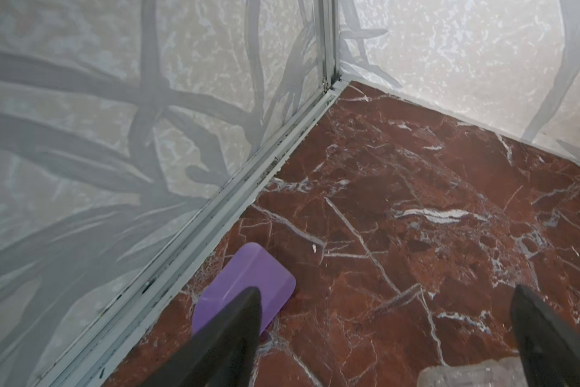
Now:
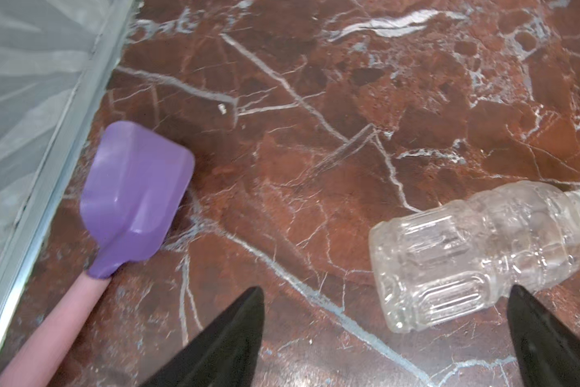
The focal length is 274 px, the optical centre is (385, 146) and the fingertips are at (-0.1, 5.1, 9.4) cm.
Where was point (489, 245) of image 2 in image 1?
out of view
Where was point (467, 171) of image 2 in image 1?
[492, 341]
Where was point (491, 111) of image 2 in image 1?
[508, 293]
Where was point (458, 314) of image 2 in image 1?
out of view
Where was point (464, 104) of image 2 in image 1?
[488, 283]
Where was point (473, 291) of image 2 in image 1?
out of view
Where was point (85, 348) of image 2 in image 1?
out of view
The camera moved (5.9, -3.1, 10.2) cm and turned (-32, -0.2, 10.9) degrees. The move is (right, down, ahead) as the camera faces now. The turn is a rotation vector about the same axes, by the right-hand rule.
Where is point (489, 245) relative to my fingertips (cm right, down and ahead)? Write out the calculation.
Same point in image 1: out of view, so can't triangulate
Estimated depth ≈ 16.2 cm
Right of the camera ≈ 6.2 cm
Down from the camera ≈ 5.4 cm
From the fingertips = (right, down, depth) − fingertips = (6.2, 5.4, 16.2) − (-0.1, 5.1, 9.4) = (6.3, 0.3, 6.8) cm
Would closing now pinch that exact spot? no
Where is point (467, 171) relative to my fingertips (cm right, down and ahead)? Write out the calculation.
Same point in image 1: (492, 341)
Lens distortion: small, but non-square pixels can throw off triangulation
Estimated depth ≈ 22.3 cm
Right of the camera = (x − centre x) × depth / focal length = (467 − 385) × 22.3 / 274 = 6.7 cm
Down from the camera = (y − centre y) × depth / focal length = (171 − 146) × 22.3 / 274 = 2.0 cm
From the fingertips = (right, down, depth) − fingertips = (6.7, 2.0, 22.3) − (-0.1, 5.1, 9.4) = (6.8, -3.1, 12.9) cm
Would closing now pinch that exact spot? no
